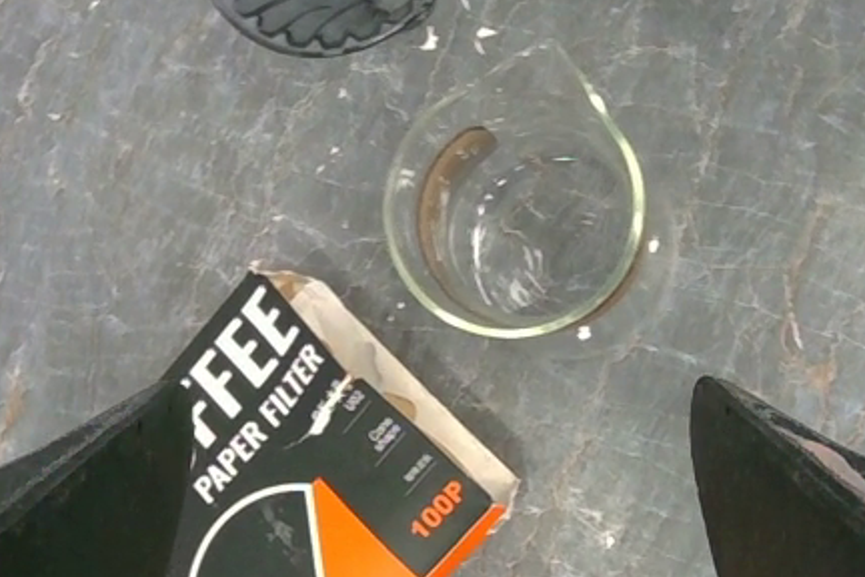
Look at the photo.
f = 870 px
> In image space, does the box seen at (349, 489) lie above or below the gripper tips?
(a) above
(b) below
b
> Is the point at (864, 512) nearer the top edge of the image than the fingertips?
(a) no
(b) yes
a
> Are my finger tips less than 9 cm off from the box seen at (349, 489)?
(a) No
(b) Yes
a
